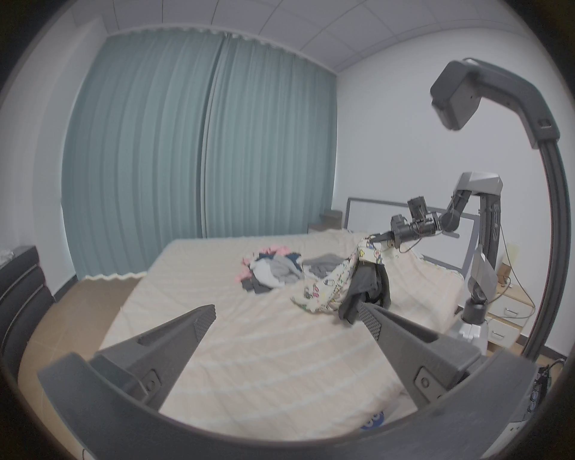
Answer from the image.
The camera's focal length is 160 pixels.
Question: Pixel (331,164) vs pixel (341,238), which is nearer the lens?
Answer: Pixel (341,238)

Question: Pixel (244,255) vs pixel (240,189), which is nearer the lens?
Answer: Pixel (244,255)

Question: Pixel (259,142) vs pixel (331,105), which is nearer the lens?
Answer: Pixel (259,142)

